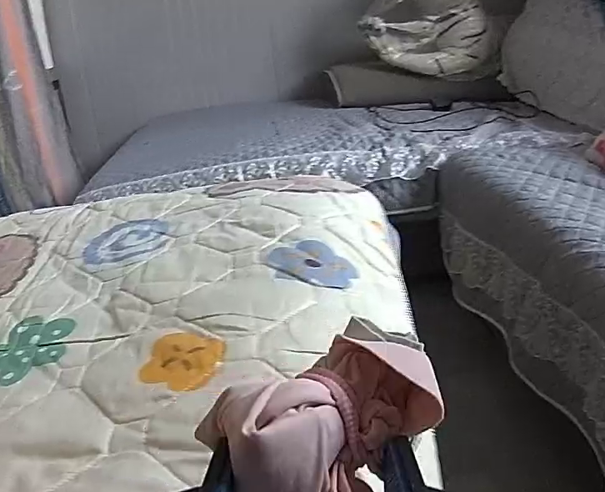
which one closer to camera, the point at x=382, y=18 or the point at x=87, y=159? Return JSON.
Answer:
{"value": "point at x=382, y=18"}
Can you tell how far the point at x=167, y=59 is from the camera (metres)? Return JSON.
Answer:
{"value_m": 2.00}
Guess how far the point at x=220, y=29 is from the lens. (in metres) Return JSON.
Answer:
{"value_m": 1.98}
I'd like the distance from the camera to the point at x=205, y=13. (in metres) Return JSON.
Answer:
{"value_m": 1.95}
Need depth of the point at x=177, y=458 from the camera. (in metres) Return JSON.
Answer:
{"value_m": 0.25}
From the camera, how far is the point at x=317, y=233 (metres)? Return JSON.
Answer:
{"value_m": 0.50}
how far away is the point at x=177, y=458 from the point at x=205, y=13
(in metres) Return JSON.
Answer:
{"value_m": 2.04}
